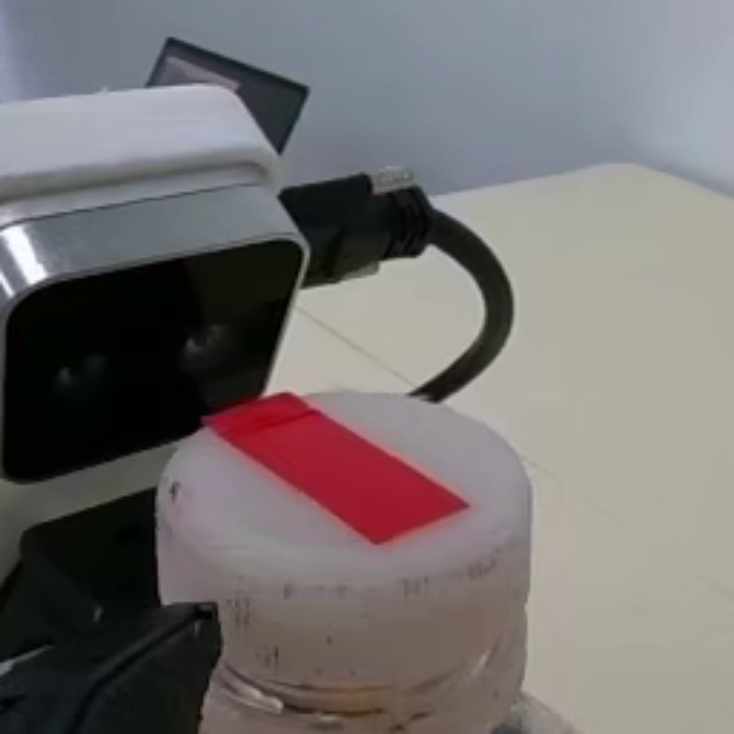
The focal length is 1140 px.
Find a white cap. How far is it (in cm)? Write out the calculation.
Pixel: (411, 617)
Edge pixels: (161, 582), (528, 582)
Size in pixels = 528 - 161 = 367 px
True size ~ 4.0 cm
Distance = focal length * true size / size in pixels = 1140 * 4.0 / 367 = 12.4 cm
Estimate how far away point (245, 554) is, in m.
0.116
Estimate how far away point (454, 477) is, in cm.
12.9
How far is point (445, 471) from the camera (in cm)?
12.9
